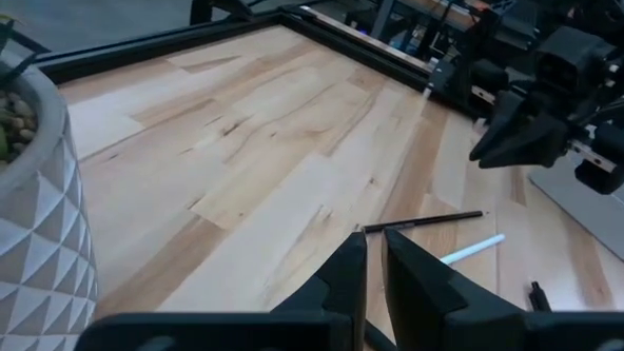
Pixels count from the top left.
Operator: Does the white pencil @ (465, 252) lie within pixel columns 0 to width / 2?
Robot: no
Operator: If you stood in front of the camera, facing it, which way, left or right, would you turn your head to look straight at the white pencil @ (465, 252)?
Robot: left
